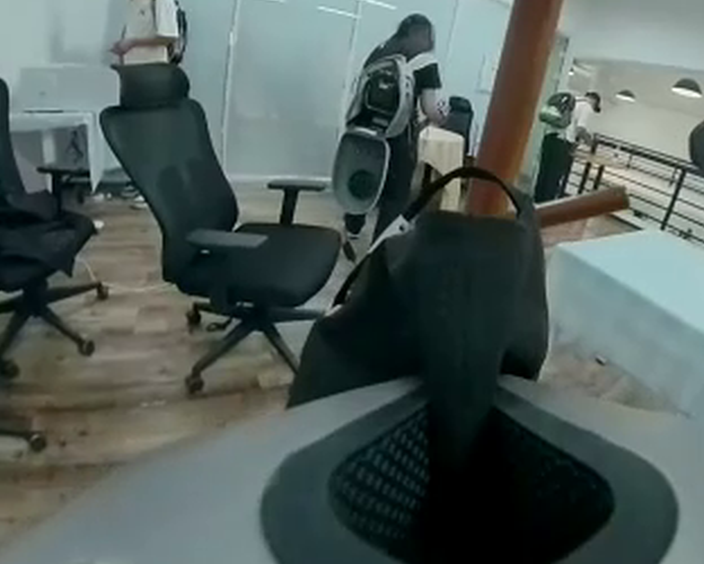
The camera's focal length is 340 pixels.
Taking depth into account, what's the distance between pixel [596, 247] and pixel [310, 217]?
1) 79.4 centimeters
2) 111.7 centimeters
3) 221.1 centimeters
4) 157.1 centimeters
3
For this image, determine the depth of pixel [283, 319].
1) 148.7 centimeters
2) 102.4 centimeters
1
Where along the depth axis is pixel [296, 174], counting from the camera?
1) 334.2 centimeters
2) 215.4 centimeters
1
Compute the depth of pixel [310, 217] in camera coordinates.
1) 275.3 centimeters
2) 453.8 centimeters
1
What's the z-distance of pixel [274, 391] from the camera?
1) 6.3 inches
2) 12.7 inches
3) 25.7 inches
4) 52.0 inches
4
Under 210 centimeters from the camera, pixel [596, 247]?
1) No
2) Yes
2
